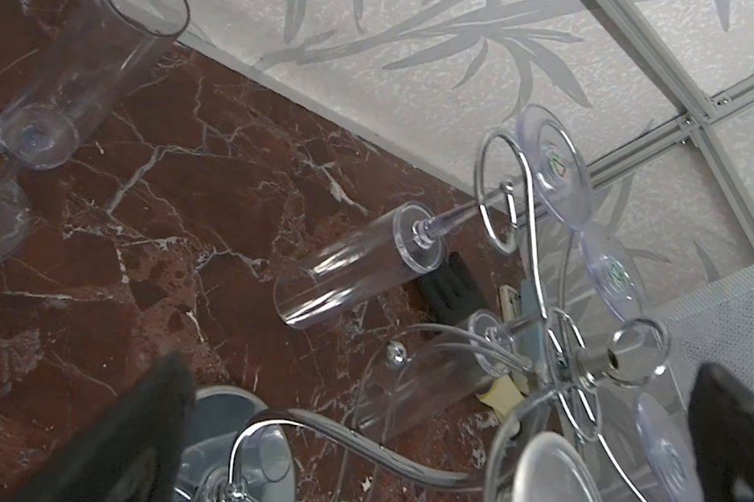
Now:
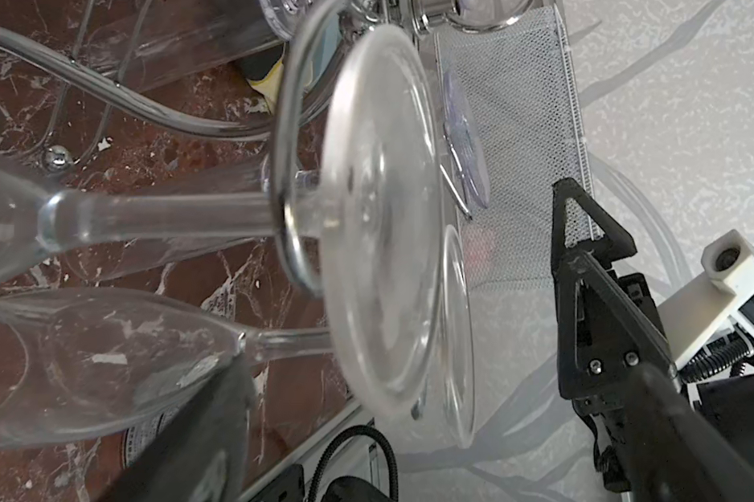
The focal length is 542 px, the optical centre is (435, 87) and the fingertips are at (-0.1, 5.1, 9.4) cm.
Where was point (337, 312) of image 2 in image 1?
out of view
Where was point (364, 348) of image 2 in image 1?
out of view
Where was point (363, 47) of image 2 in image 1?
[528, 450]
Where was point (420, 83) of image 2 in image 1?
[579, 461]
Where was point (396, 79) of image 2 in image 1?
[557, 466]
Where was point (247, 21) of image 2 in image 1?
[471, 362]
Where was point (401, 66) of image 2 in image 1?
[560, 455]
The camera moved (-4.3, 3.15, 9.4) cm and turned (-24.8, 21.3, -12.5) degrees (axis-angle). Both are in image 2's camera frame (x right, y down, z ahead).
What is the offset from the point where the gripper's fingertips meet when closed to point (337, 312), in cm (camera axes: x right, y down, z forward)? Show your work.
Same point in image 1: out of view, so can't triangulate
Depth by eye ≈ 8.7 cm
Right of the camera ≈ -1.6 cm
Down from the camera ≈ 3.4 cm
Offset = (right, down, depth) − fingertips = (-1.6, 3.4, 8.7) − (-0.1, 5.1, 9.4) = (-1.5, -1.7, -0.7) cm
Would the fingertips close on that exact spot? no
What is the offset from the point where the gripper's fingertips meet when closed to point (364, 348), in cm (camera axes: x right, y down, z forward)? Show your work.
Same point in image 1: out of view, so can't triangulate
Depth by eye ≈ 9.3 cm
Right of the camera ≈ -1.2 cm
Down from the camera ≈ 4.2 cm
Offset = (right, down, depth) − fingertips = (-1.2, 4.2, 9.3) − (-0.1, 5.1, 9.4) = (-1.1, -0.9, -0.1) cm
Would the fingertips close on that exact spot? yes
